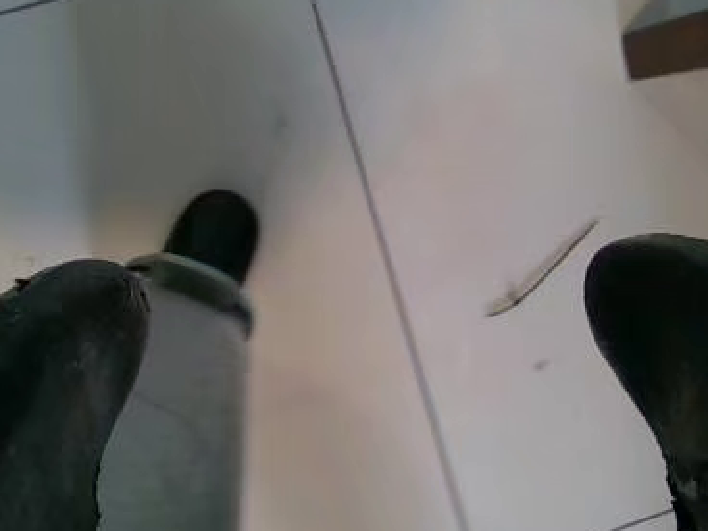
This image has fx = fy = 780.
Input: Which is the more faraway one, the surface at (408, 420) or the surface at (33, 404)? Answer in JSON.
Output: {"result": "surface at (408, 420)"}
Input: depth of the surface at (145, 0)
Measure in inches. Answer in JSON.
Output: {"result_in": 23.2}
Input: Report the depth value at the surface at (520, 99). Measure in inches. Answer in JSON.
Output: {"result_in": 25.9}
Input: Work out how far the surface at (33, 401) is from the camera's viewpoint. Measure in inches. Answer in JSON.
Output: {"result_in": 2.7}
Input: depth from camera for the surface at (462, 181)
Measure in inches. Answer in JSON.
Output: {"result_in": 25.8}
Input: Is distance camera to the surface at (485, 99) smaller than 50 in? Answer in JSON.
Output: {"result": true}
Input: Based on this photo, what's the distance between the surface at (145, 0) and the surface at (520, 99) in inches? Answer in JSON.
Output: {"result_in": 12.6}
Input: Between the surface at (408, 420) and the surface at (462, 181), how far is it in inches? Answer in JSON.
Output: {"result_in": 8.2}
